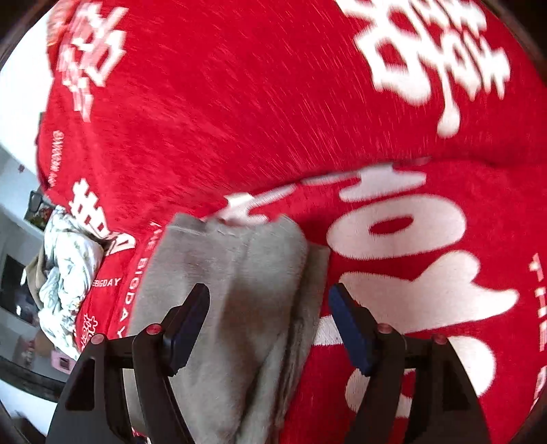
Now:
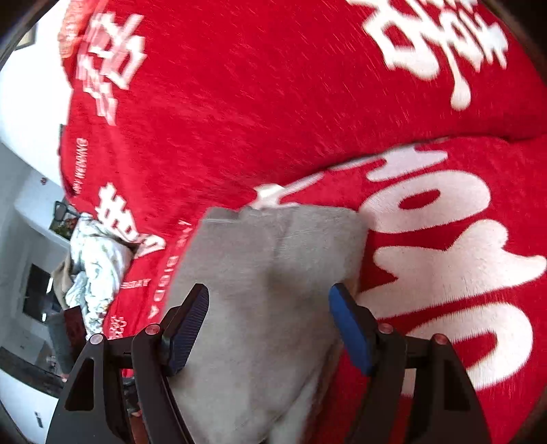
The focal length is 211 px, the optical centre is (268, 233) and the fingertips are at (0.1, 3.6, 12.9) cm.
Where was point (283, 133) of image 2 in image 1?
[255, 148]
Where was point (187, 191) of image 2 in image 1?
[157, 196]
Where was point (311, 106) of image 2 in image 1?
[288, 123]
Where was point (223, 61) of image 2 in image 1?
[200, 67]
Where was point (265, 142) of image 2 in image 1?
[236, 156]
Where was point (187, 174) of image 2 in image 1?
[157, 180]
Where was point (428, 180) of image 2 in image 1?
[403, 204]
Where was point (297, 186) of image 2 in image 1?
[267, 198]
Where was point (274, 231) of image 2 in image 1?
[238, 244]
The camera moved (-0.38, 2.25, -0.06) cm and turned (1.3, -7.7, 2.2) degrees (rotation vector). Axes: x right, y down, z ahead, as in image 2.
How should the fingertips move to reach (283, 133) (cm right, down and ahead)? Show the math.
Same point in image 1: (255, 148)
Lens distortion: too large to triangulate
Estimated depth ≈ 19.9 cm
Right of the camera ≈ 1.5 cm
Down from the camera ≈ -10.2 cm
Offset = (right, down, depth) − fingertips = (1.5, -10.2, 19.9) − (0.1, 3.6, 12.9) = (1.4, -13.8, 7.0) cm
Is that point where the fingertips would close? no
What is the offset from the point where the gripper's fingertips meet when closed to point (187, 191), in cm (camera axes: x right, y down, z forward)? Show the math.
Same point in image 1: (157, 196)
Lens distortion: large, but it has little effect on this depth
With the camera's turn undone = (157, 196) rotated by (-1.3, 7.7, -2.2) degrees = (190, 206)
Disparity in y = 206 − 191 = 15 px
Pixels from centre = 206 − 233 = -27 px
Depth = (focal length × move down − pixels from centre × move ahead) ÷ disparity = (211 × 2.25 − (-27) × (-0.06)) ÷ 15 = (474.75 − 1.62) ÷ 15 = 473.13 ÷ 15 = 31.5 cm
Right of the camera ≈ -12.9 cm
Down from the camera ≈ -6.7 cm
Offset = (right, down, depth) − fingertips = (-12.9, -6.7, 31.5) − (0.1, 3.6, 12.9) = (-13.0, -10.3, 18.6) cm
Is that point where the fingertips would close? no
